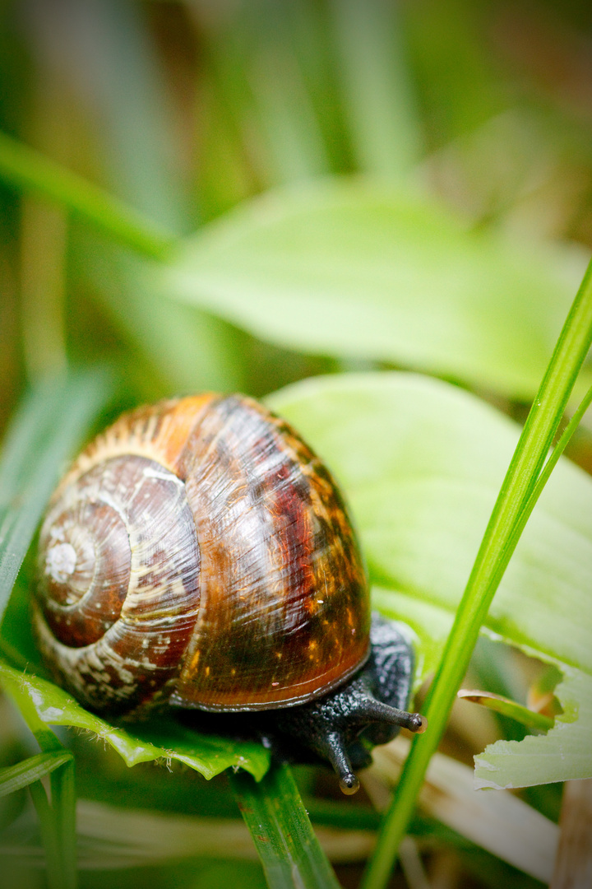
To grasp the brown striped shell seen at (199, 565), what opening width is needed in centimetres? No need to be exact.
2 cm
